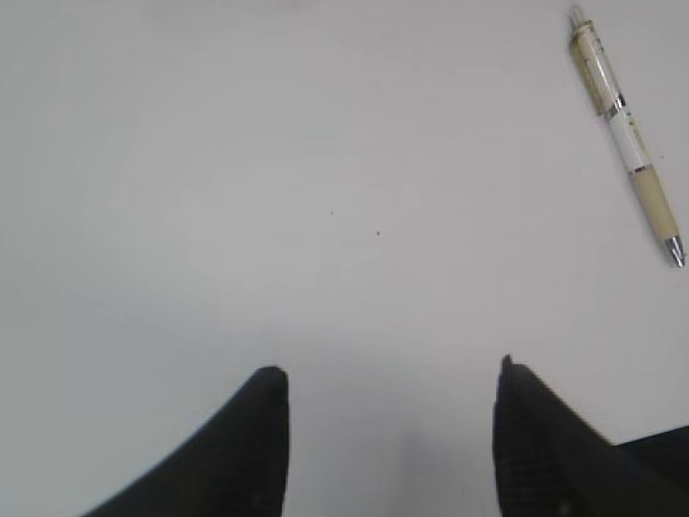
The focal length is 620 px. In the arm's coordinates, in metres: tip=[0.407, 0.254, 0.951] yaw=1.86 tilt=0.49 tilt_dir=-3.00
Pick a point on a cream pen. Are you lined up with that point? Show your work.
Cream pen: pixel (623, 130)
Going straight down, the gripper lands at: (356, 354)
Offset right in the picture: about 0.137 m
Offset up in the picture: about 0.117 m
Picture right, in the arm's axes = (cos(yaw), sin(yaw)) = (cos(1.86), sin(1.86)) = (-0.285, 0.958)
Picture up, in the arm's axes = (-sin(yaw), cos(yaw)) = (-0.958, -0.285)
Move = offset right * picture right + offset up * picture up = 0.137 * (-0.285, 0.958) + 0.117 * (-0.958, -0.285) = (-0.151, 0.098) m
Goal = tip + move = (0.407, 0.254) + (-0.151, 0.098) = (0.256, 0.352) m
Distance to move = sqrt((-0.151)^2 + 0.098^2) = 0.180 m
Lined up (within 0.02 m)? 0.180 >= 0.02, so no
